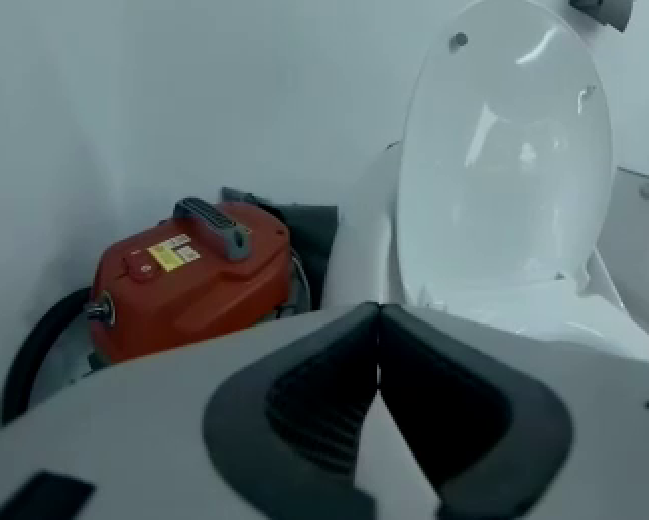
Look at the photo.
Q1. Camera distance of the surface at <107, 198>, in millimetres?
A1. About 635 millimetres

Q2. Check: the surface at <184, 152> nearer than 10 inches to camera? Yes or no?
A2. No

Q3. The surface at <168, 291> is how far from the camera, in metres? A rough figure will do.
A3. About 0.35 metres

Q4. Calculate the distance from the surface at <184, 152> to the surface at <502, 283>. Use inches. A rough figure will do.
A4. About 26 inches

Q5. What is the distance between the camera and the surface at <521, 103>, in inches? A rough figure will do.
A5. About 12 inches

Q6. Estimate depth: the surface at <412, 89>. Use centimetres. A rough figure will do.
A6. About 56 centimetres

